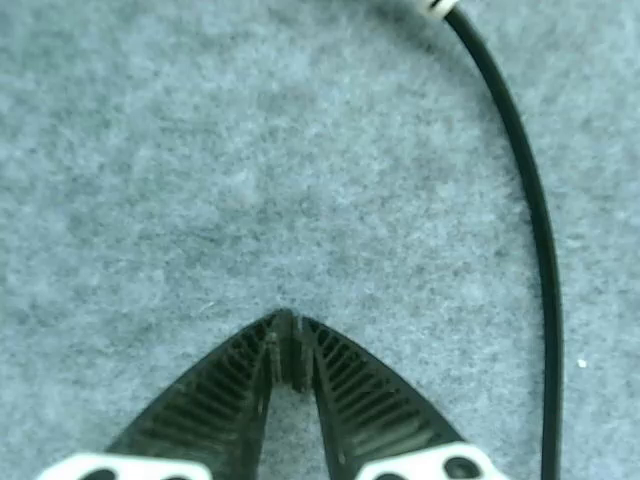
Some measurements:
Tell me how far it is between pixel (307, 95) and pixel (287, 199). Report lengths in centimetres. Digits only. Answer: 2.5
Distance of pixel (164, 63) relative to pixel (442, 337)? Report lengths in centimetres. Digits only. Answer: 9.6
Now find how far pixel (615, 125) is from pixel (597, 376). Report lengths in centimetres. Digits only. Answer: 6.7
For this image, is pixel (287, 199) less than 7.3 cm away from the camera? Answer: No
How far is pixel (307, 95) from where the picture was taken? Report lengths in centimetres. Digits only. Answer: 10.8
Is pixel (442, 337) less than 30 cm away from where the picture was taken? Answer: Yes
Depth-wise, how much farther is pixel (624, 421) than pixel (164, 63)? Report lengths in centimetres. Digits only. Answer: 2.0
what depth is pixel (597, 376) at
Report lengths in centimetres. Digits only. Answer: 12.3
